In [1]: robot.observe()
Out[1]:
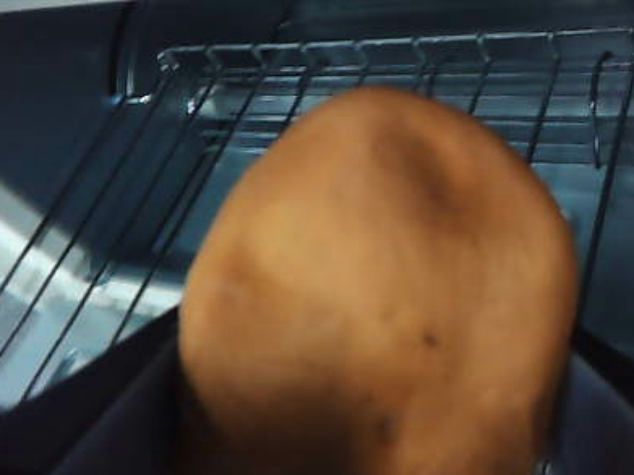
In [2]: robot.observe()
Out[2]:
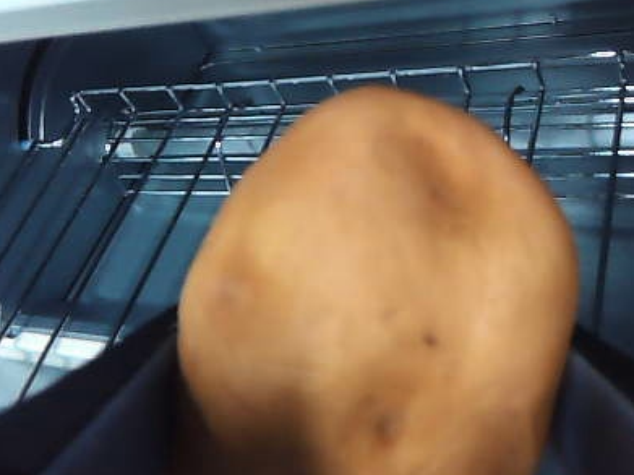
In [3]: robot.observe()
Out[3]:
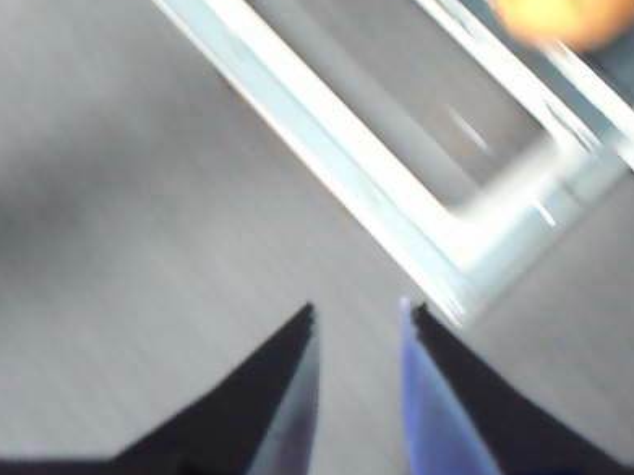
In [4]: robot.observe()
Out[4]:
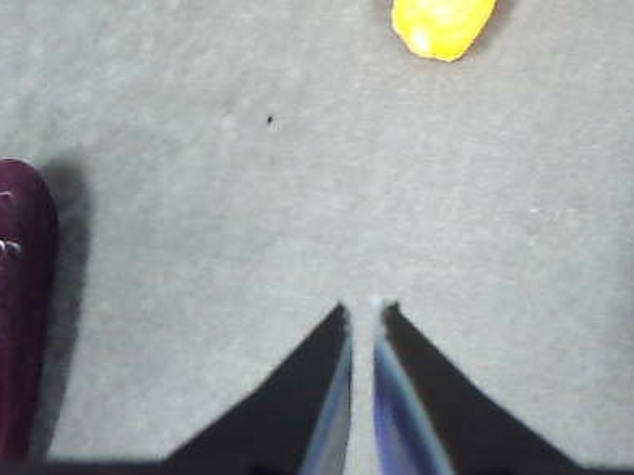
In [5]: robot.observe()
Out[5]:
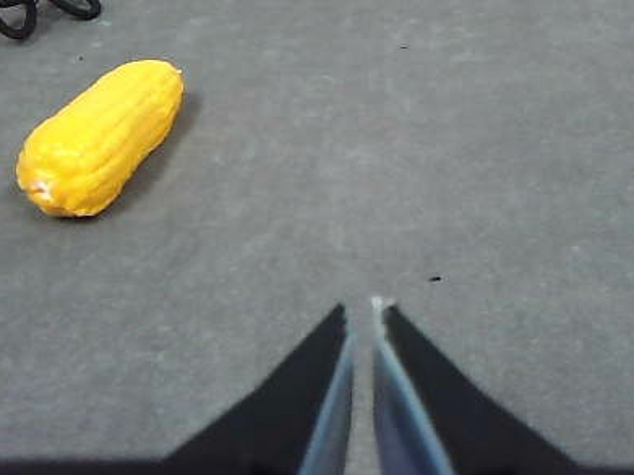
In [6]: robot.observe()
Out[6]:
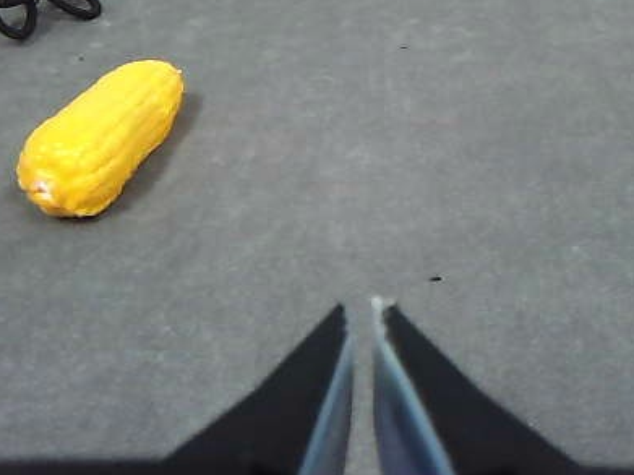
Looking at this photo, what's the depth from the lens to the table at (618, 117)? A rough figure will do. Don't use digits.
Forty centimetres
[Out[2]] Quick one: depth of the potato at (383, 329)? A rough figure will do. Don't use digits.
Nine centimetres
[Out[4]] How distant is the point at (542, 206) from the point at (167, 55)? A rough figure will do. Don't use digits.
Twenty-two centimetres
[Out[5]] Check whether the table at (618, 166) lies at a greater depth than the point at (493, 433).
Yes
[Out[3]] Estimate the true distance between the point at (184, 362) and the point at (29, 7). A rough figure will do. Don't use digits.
Twenty-three centimetres
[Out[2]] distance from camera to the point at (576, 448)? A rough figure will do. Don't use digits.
Eleven centimetres
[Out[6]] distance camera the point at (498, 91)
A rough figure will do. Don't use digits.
Forty-four centimetres
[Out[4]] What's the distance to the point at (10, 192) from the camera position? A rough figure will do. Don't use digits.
Thirty-five centimetres
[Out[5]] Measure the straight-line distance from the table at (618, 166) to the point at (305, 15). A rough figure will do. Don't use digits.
Twenty-eight centimetres
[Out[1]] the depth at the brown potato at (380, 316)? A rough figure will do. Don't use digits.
Nine centimetres
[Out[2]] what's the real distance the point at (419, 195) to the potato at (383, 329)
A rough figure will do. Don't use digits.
Two centimetres
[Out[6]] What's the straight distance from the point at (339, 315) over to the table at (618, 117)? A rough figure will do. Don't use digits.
Thirty-three centimetres
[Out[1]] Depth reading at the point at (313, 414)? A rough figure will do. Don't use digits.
Nine centimetres
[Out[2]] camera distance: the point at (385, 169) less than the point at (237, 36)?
Yes
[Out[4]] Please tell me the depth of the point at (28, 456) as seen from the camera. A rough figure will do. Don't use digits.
Thirty-four centimetres
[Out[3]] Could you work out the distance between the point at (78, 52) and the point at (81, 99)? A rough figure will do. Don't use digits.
Three centimetres
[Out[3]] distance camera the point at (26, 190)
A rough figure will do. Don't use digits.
Forty-two centimetres
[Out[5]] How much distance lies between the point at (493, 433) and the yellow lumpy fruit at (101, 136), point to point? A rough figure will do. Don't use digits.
Thirty centimetres
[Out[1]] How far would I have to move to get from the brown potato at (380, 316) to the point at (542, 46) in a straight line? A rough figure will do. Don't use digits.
Twenty-two centimetres
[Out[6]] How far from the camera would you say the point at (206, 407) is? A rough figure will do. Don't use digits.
Twenty-seven centimetres
